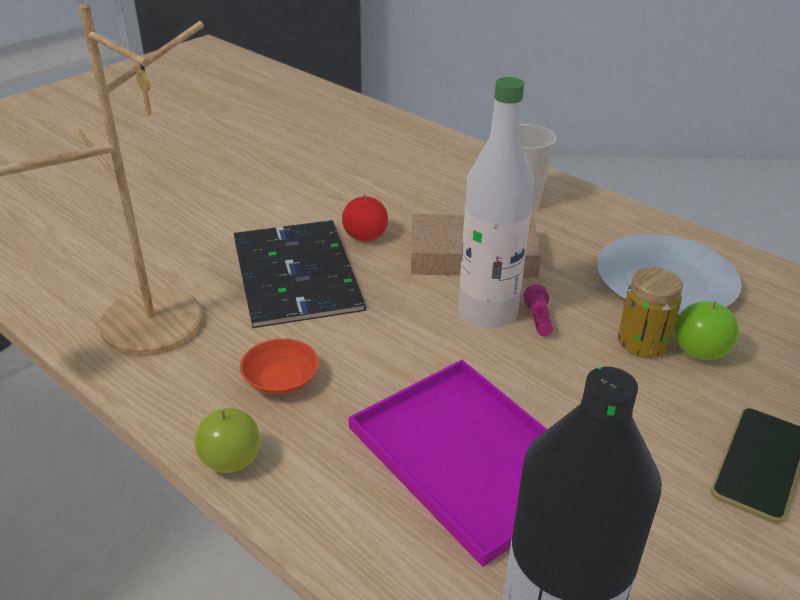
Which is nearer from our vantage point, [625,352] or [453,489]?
[453,489]

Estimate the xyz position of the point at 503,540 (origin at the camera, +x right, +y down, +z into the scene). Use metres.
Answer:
(0.094, 0.218, 0.751)

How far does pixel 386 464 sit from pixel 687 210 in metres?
2.531

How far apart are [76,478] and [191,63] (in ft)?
3.410

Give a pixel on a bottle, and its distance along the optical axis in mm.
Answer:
(497, 217), 925 mm

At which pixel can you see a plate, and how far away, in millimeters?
[675, 256], 1141 millimeters

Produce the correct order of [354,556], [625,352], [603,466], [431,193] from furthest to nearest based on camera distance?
[431,193] > [625,352] > [354,556] > [603,466]

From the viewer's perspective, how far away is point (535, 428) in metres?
0.873

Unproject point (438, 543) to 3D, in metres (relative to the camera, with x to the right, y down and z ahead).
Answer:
(0.036, 0.226, 0.766)

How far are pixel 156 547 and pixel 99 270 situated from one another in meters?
0.972

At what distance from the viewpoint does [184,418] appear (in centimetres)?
89.0

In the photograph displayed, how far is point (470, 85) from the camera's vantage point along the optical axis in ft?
10.580

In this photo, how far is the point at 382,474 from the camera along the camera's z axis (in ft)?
2.729

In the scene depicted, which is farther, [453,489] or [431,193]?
[431,193]

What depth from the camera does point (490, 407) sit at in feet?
2.970

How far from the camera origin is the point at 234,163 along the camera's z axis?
1.353 meters

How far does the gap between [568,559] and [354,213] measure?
2.284 feet

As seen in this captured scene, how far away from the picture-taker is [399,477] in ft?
2.700

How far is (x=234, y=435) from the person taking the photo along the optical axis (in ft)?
2.618
